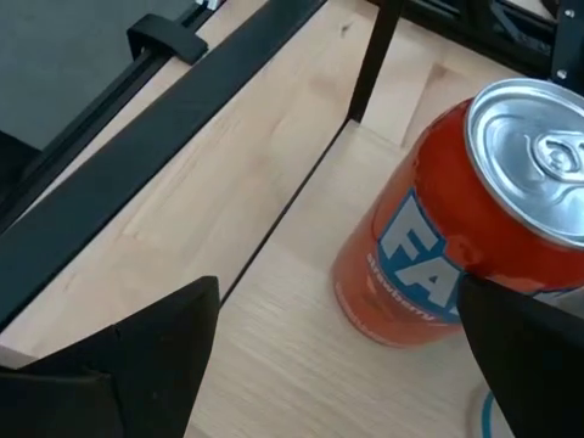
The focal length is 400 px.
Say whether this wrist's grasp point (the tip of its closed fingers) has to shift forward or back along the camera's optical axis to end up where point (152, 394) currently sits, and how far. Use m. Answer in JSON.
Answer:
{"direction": "back", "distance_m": 0.037}

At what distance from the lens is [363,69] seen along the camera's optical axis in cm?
24.3

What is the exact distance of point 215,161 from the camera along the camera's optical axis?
0.273 meters

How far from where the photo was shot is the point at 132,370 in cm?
6.4

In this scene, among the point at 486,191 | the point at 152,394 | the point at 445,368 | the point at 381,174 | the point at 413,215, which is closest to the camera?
the point at 152,394

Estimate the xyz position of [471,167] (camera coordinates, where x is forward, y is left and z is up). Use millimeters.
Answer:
(103, -48, 14)

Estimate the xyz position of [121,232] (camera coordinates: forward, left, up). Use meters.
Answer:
(0.240, 0.102, -0.008)

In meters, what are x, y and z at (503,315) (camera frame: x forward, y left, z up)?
(0.084, -0.046, -0.021)

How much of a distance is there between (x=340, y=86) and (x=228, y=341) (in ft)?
0.736

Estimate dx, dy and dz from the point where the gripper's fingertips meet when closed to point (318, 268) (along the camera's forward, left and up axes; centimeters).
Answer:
(11.0, 0.0, -0.8)

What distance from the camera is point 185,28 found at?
318 mm

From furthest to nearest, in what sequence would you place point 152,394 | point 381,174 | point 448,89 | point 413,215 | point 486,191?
point 448,89 > point 381,174 > point 413,215 > point 486,191 > point 152,394

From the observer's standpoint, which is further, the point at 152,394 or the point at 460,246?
the point at 460,246

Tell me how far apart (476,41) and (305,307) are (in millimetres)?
323

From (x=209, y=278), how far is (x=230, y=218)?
15.1 cm

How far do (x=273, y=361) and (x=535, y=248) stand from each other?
0.136 meters

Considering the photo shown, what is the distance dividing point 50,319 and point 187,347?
0.169m

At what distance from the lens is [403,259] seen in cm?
13.3

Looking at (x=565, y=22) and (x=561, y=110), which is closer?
(x=561, y=110)

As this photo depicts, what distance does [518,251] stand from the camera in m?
0.102

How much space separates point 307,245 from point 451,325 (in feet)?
0.323

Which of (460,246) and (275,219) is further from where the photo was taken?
(275,219)

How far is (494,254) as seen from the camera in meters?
0.105

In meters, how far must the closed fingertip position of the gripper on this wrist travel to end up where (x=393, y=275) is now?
0.040

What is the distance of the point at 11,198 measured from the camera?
0.774ft

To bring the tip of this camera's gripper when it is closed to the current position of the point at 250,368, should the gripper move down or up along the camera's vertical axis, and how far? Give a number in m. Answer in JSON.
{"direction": "down", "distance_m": 0.054}

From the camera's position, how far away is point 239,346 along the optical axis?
0.197 m
